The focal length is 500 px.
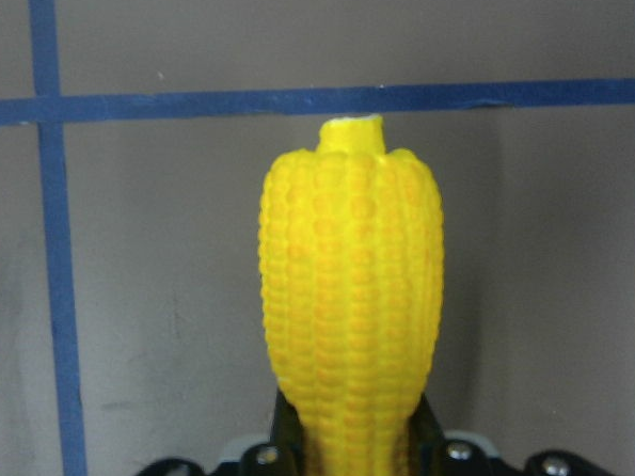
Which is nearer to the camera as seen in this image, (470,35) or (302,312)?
(302,312)

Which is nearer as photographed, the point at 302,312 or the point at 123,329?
the point at 302,312

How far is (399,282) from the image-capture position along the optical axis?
0.127 m

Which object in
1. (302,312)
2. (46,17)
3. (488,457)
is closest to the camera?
(488,457)

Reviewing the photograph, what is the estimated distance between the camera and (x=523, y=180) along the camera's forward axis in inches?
7.65

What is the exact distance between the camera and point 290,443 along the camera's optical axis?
122mm

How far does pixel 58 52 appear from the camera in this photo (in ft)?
0.614

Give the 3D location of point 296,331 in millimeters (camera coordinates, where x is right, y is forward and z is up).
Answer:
(-6, 135, -25)

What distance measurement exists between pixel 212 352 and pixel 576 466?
13.5 cm

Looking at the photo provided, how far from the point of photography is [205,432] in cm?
20.2

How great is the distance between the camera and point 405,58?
0.621ft

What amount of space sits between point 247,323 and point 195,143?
74 millimetres

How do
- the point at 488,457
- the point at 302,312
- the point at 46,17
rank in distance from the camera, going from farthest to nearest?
the point at 46,17 > the point at 302,312 > the point at 488,457

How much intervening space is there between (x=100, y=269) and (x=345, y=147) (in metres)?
0.118

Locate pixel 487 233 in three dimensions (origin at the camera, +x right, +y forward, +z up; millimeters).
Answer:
(67, 196, 2)

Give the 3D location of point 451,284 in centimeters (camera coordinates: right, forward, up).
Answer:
(5.3, 19.8, -1.8)

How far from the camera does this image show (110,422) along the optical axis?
0.201 m

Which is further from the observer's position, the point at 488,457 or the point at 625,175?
the point at 625,175

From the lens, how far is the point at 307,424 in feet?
0.456

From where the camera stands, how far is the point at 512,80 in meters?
0.191

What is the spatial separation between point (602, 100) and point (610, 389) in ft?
0.378

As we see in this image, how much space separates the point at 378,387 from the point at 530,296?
3.82 inches

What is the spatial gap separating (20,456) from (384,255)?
180mm
